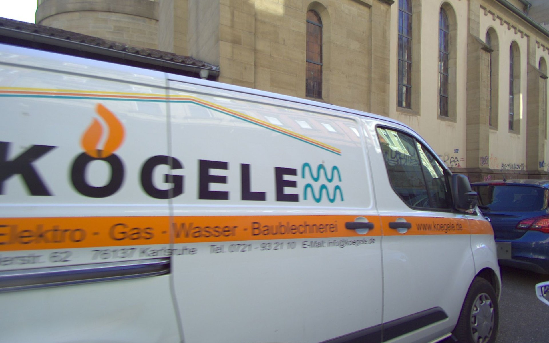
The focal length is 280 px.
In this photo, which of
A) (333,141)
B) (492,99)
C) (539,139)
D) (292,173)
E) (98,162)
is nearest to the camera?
(98,162)

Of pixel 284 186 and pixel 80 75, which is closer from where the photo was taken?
pixel 80 75

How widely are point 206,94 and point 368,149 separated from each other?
110 cm

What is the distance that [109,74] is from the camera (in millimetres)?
1128

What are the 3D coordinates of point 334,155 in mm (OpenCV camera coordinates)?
(323, -97, 1557)

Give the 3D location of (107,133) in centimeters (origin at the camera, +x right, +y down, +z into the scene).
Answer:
(-67, -15, 111)

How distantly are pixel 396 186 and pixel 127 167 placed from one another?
1553 millimetres

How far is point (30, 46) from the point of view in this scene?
101cm

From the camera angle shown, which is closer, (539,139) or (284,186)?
(284,186)

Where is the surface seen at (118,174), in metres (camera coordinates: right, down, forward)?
(-0.64, 0.00, 1.14)

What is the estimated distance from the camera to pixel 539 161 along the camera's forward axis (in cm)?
1473

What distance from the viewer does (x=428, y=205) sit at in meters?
2.18

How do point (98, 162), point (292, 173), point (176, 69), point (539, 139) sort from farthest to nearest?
point (539, 139)
point (292, 173)
point (176, 69)
point (98, 162)

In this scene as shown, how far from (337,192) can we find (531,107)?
18.4 metres

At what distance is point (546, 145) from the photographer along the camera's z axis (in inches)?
650

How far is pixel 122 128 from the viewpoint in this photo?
1.17 meters

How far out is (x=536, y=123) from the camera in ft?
47.5

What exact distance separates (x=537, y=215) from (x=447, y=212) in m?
2.70

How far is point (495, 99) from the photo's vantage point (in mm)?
13127

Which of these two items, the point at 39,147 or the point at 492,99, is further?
the point at 492,99

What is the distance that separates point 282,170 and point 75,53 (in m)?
0.98

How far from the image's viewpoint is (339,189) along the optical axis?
5.43ft

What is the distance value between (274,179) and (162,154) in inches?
21.7
